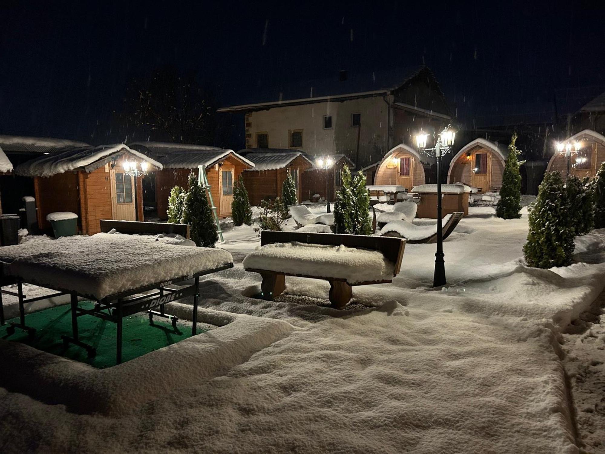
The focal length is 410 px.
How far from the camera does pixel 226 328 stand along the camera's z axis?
4.44 m

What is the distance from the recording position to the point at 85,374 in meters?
3.40

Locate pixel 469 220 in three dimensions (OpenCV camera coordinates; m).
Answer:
(6.34, -0.25, 15.54)

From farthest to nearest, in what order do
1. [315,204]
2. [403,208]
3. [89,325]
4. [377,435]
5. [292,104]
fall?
[292,104]
[315,204]
[403,208]
[89,325]
[377,435]

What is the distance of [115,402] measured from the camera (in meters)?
3.04

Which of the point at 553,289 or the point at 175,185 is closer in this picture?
the point at 553,289

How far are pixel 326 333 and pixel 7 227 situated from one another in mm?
10698

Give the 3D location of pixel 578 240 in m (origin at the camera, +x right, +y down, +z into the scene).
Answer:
(6.74, 0.32, 10.02)

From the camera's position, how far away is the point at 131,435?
2768 mm

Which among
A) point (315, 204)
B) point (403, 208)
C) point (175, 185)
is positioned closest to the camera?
point (403, 208)

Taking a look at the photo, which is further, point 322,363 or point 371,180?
point 371,180

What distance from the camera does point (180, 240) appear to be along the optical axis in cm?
819

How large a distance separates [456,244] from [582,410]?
7618 millimetres

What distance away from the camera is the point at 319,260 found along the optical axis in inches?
223

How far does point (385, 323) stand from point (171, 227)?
5.63m

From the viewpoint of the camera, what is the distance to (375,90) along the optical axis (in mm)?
28266

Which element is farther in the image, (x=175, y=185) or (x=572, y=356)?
(x=175, y=185)

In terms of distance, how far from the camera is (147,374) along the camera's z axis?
11.1ft

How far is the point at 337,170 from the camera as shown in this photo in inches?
1084

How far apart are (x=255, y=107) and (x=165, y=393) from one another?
1245 inches

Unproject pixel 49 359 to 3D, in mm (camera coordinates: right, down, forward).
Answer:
(-2304, 1205, 3738)

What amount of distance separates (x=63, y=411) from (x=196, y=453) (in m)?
1.14

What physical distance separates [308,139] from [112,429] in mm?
29861
